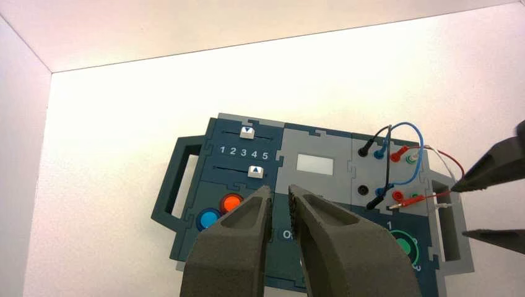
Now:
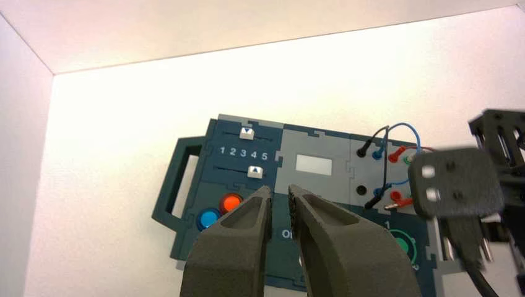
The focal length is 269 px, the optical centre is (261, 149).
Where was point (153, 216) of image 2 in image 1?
[152, 217]
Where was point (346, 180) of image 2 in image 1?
[347, 180]
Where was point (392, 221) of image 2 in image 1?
[393, 221]
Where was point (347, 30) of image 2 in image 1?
[348, 28]
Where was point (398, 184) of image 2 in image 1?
[400, 184]
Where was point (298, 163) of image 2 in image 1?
[299, 162]
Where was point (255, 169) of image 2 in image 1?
[255, 168]
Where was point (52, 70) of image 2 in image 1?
[51, 68]
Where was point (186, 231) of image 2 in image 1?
[185, 232]
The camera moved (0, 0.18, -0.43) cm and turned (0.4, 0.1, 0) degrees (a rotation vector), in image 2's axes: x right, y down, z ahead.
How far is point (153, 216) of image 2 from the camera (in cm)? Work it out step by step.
Match in image 1: (152, 217)
Lens distortion: small
Corrected for the turn = (152, 217) rotated by (-0.4, -0.1, 0) degrees = (151, 219)
Shift in y = 219 − 216 = 3 px, too small to triangulate
Depth by eye ≈ 33.2 cm
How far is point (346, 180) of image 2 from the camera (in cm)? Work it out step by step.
Match in image 1: (347, 180)
Lens distortion: small
Corrected for the turn = (347, 180) rotated by (-0.4, -0.1, 0) degrees = (347, 182)
Shift in y = 182 − 180 = 2 px, too small to triangulate
Depth by eye ≈ 36.0 cm
